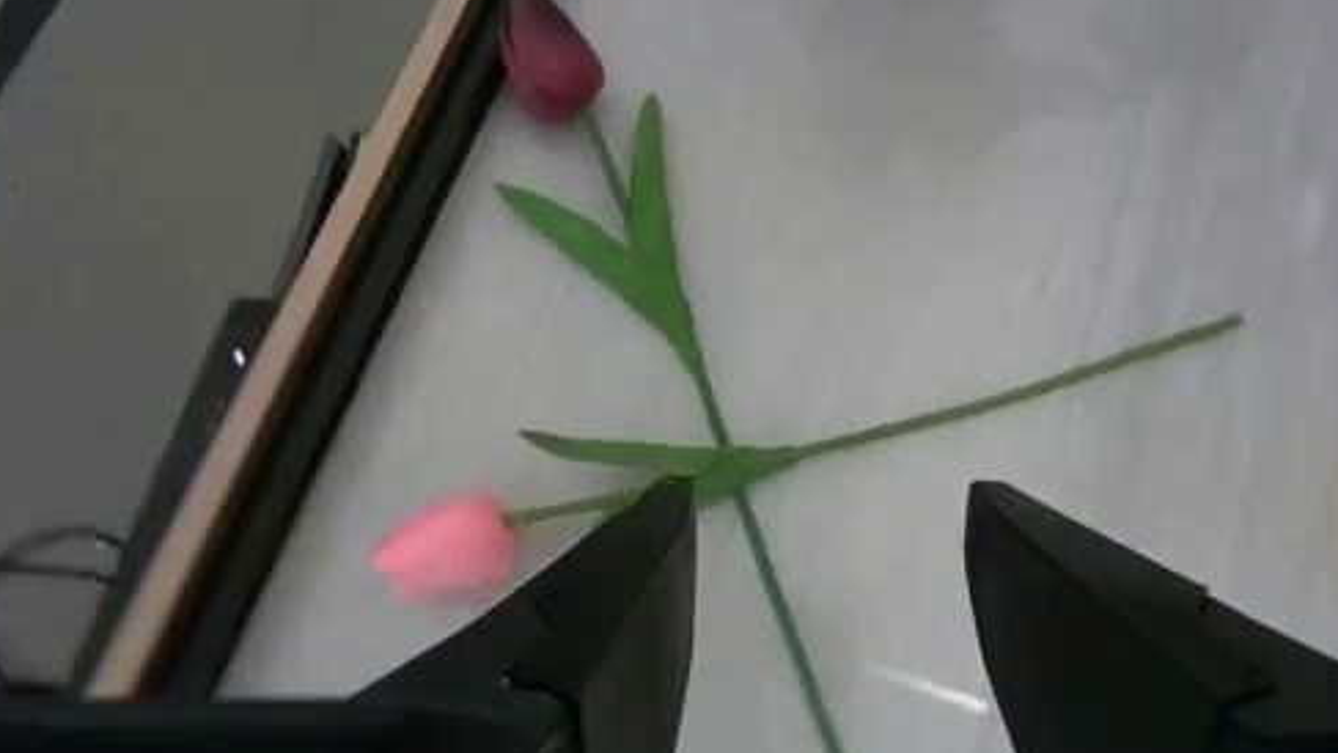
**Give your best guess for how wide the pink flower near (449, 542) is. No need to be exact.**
About 44 millimeters

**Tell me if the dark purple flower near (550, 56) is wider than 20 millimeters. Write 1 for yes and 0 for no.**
1

